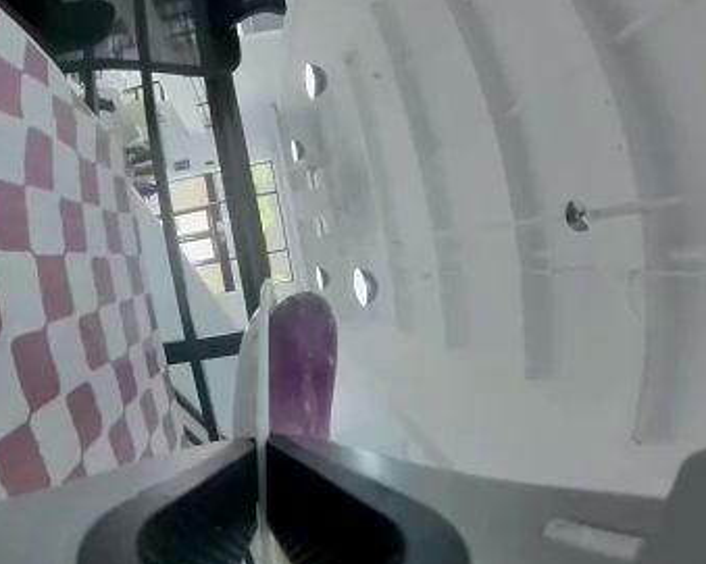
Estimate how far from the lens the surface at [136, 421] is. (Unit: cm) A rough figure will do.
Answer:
Estimated at 44 cm.
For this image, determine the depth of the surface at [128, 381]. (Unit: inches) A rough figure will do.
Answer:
Its depth is about 18 in.
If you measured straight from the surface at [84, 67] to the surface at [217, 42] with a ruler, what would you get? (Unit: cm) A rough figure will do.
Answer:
Straight line: 31 cm.
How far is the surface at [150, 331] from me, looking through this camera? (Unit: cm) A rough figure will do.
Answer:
I'd estimate 60 cm.
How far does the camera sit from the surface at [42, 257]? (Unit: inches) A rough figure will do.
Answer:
Around 11 in.
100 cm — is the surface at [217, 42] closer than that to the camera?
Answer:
yes
